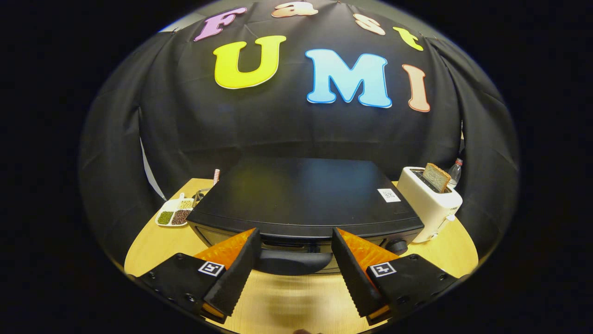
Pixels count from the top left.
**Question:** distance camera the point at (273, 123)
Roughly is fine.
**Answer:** Roughly 54 cm from the viewpoint.

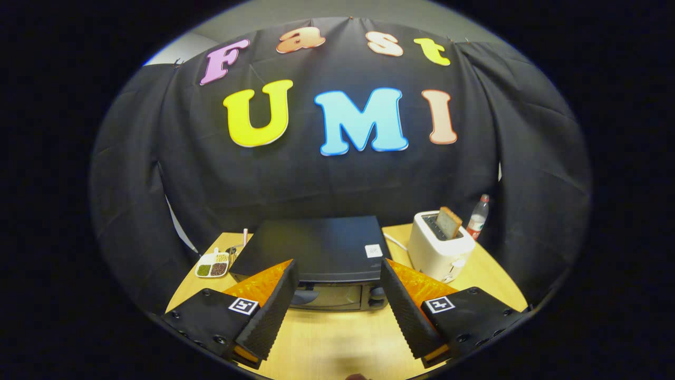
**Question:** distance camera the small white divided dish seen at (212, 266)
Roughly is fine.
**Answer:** Roughly 42 cm from the viewpoint.

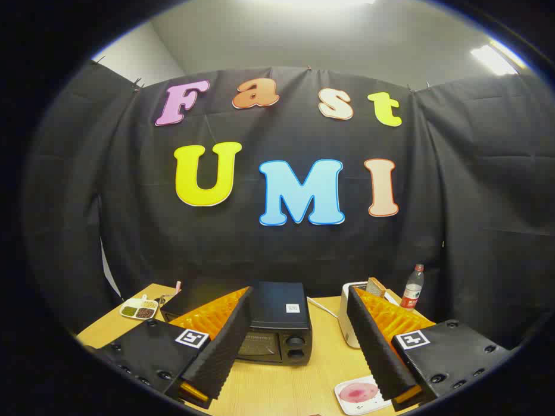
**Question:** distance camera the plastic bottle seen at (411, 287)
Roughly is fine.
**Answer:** Roughly 48 cm from the viewpoint.

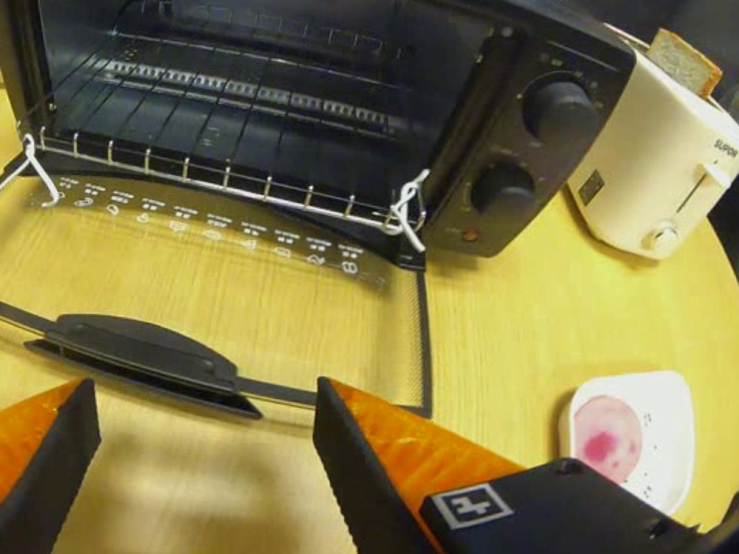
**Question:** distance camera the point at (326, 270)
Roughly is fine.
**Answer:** Roughly 29 cm from the viewpoint.

